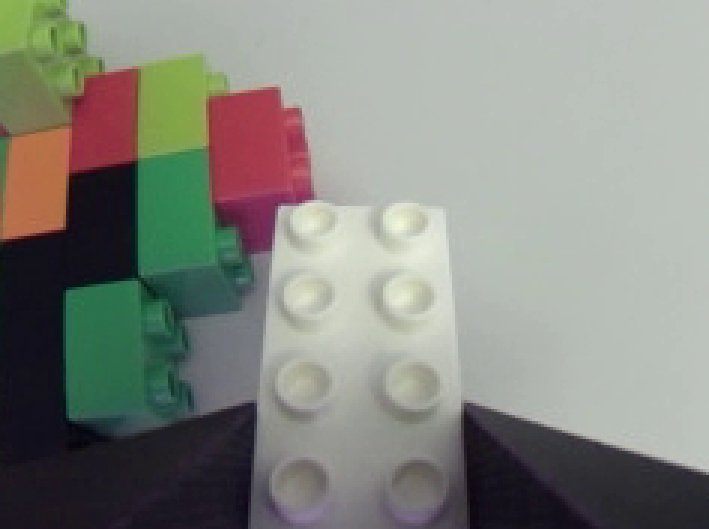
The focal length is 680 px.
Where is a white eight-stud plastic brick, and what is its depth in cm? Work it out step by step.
Location: (363, 366)
Endpoints: (258, 388), (459, 388)
Size in the image = 459 - 258 = 201 px
Actual size ≈ 3.2 cm
Distance = focal length × actual size / size in the image = 680 × 3.2 / 201 = 10.8 cm
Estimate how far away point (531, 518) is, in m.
0.065
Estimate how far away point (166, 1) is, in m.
0.228
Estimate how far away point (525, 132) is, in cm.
20.0
